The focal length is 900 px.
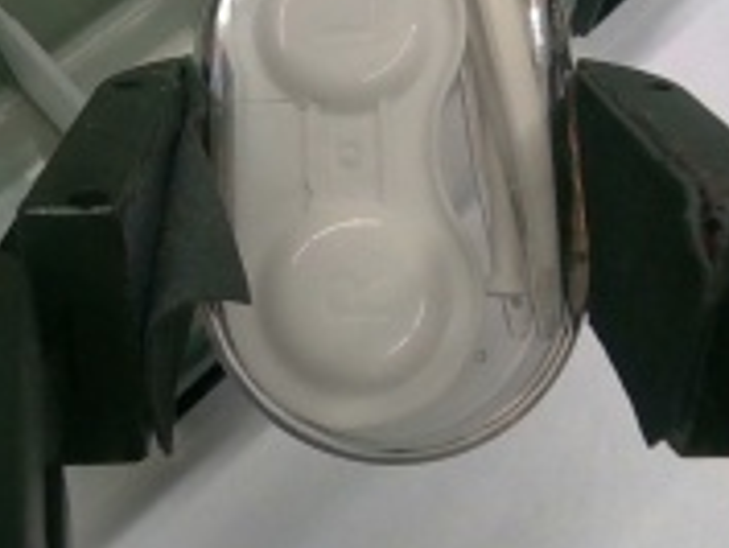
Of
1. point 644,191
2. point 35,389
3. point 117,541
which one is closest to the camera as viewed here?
point 35,389

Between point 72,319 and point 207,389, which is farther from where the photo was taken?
point 207,389

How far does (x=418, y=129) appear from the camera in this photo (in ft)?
0.300

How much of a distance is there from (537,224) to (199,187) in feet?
0.121

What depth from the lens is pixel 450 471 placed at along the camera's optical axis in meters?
0.172

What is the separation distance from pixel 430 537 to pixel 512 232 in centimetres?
8.7

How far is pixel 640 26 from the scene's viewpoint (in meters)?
0.201

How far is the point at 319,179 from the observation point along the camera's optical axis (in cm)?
9.3

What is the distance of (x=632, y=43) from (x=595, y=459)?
92 mm

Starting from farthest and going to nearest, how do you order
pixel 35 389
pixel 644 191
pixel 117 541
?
pixel 117 541
pixel 644 191
pixel 35 389

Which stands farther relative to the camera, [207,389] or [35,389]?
[207,389]

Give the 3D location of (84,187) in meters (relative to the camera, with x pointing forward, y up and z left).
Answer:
(0.080, 0.008, 0.025)

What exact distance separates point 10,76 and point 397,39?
111 millimetres

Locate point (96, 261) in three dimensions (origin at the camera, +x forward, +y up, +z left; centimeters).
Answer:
(7.8, 0.1, 2.3)

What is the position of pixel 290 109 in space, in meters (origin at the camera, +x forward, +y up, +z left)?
(0.093, 0.017, 0.008)

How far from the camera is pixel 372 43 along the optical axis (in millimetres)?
89

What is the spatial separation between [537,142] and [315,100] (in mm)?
25

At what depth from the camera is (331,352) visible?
0.095 meters

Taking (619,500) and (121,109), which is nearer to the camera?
(121,109)

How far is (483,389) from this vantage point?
0.099 meters

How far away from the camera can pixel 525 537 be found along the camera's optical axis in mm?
170

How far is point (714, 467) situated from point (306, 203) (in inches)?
4.72

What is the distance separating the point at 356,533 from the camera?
167mm
